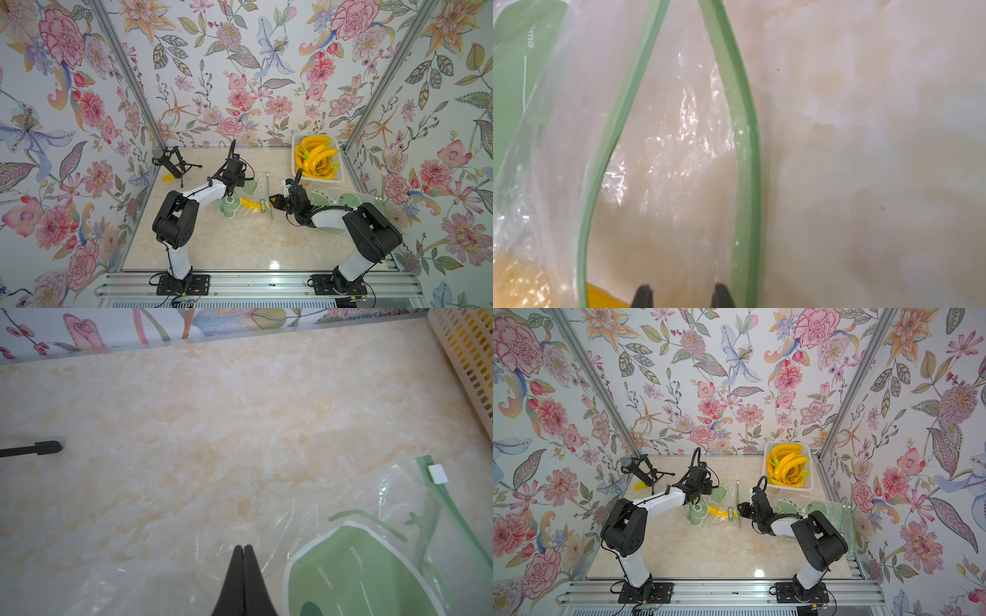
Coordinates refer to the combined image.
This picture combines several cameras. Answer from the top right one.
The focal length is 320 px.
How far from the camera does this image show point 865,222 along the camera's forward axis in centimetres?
12.9

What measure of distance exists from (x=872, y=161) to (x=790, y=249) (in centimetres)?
4.6

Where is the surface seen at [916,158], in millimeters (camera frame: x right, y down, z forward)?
(60, 1, 124)

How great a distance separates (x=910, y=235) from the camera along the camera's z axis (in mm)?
121

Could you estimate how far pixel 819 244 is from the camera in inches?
5.34

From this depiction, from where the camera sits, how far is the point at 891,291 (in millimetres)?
122

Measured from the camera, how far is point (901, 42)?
13.2cm

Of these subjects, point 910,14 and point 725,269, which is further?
point 725,269

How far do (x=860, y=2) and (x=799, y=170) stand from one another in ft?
0.24

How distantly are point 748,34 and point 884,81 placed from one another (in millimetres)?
72

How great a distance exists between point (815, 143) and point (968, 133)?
49 millimetres

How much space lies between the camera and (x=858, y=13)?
142 millimetres

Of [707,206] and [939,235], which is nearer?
[939,235]

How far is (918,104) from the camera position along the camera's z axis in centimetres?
12.6

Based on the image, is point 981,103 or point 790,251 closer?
point 981,103

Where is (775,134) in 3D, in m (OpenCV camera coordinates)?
(0.015, -0.009, 0.152)

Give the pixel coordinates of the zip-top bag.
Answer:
[550, 148]

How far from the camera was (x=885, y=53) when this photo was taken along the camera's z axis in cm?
13.4
